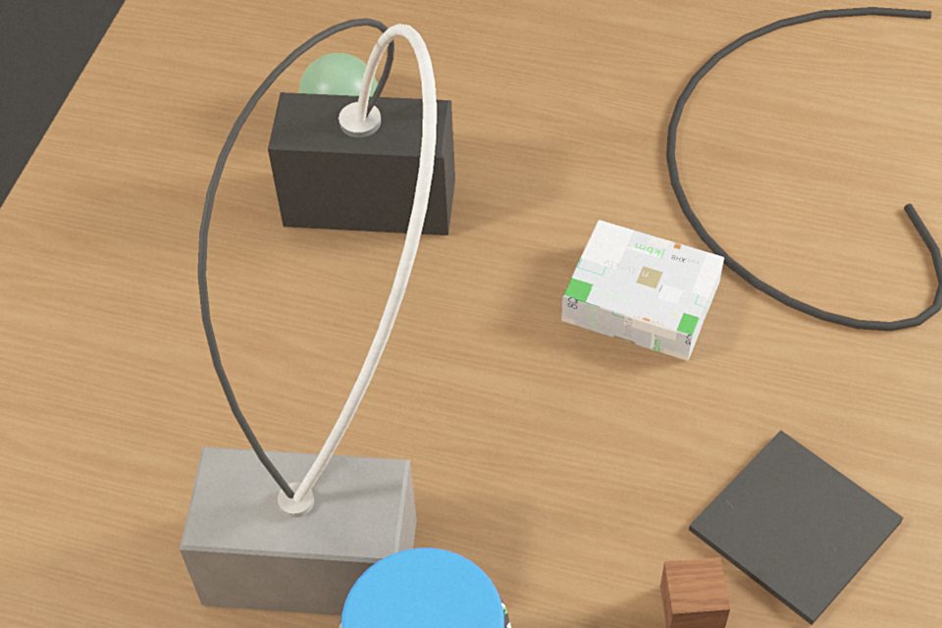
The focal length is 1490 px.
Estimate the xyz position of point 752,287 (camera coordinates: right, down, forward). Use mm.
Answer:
(187, -17, 992)

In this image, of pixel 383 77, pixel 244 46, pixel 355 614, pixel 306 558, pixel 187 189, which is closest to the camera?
pixel 355 614

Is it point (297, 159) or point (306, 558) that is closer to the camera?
point (306, 558)

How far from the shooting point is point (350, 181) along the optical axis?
3.229ft

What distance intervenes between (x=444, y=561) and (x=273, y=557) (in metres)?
0.106

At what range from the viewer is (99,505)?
2.978 feet

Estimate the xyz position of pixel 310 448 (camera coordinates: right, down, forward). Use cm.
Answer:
(-10.0, 8.4, 92.8)

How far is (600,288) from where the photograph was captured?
96.0cm

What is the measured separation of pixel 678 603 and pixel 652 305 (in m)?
0.207

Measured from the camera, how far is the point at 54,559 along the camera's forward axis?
2.911ft

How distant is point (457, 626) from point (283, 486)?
13.6cm

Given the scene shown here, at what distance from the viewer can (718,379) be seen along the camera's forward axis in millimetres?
951

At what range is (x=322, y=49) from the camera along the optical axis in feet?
3.720

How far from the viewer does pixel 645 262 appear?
971mm

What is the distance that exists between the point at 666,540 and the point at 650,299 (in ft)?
0.521

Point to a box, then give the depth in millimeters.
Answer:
[642, 289], 958 millimeters

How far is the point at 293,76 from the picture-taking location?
1.118 meters

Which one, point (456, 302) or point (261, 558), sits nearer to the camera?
point (261, 558)
